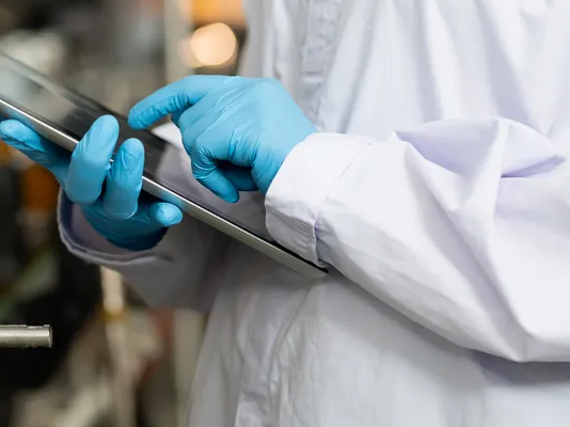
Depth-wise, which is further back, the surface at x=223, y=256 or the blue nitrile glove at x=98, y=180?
surface at x=223, y=256
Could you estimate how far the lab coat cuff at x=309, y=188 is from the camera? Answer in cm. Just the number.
95.5
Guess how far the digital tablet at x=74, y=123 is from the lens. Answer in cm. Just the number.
99.0
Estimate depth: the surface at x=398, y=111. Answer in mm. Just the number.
1025
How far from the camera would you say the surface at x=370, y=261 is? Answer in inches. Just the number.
37.1
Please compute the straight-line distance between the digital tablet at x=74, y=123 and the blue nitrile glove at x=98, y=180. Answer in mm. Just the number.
41
